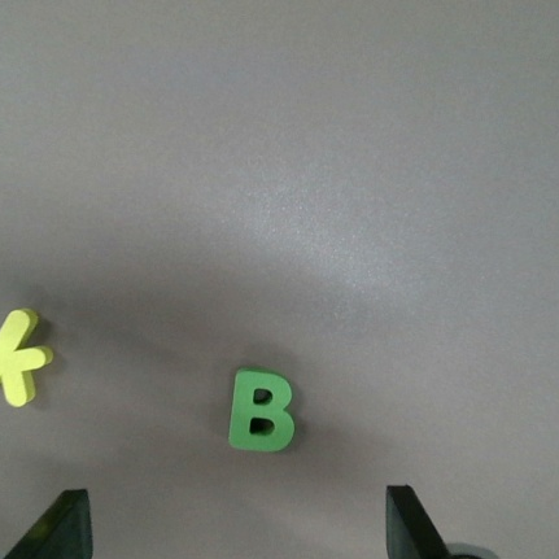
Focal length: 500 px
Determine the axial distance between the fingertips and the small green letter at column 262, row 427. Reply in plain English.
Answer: Moving straight along its axis, the tool tip reaches the level of the small green letter at column 262, row 427 after 3.5 centimetres.
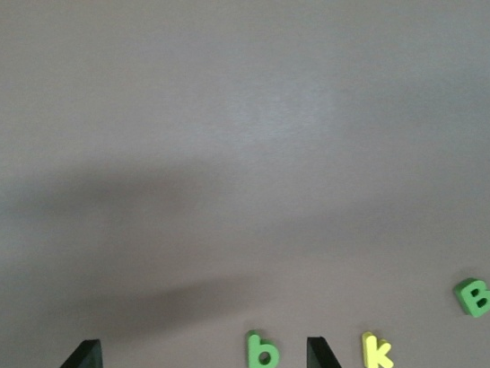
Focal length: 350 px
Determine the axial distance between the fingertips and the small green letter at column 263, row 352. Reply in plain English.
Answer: Moving straight along its axis, the tool tip reaches the level of the small green letter at column 263, row 352 after 11.3 centimetres.
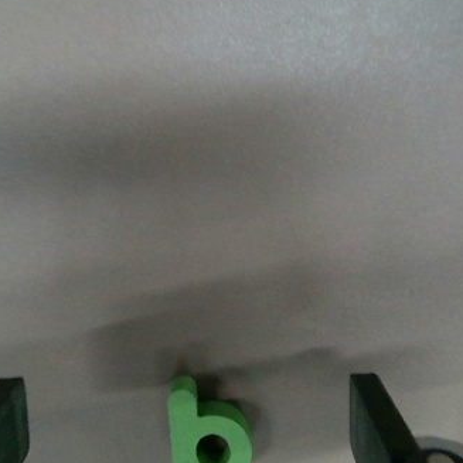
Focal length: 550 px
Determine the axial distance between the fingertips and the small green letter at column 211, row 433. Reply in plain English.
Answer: Moving straight along its axis, the tool tip reaches the level of the small green letter at column 211, row 433 after 0.6 centimetres.
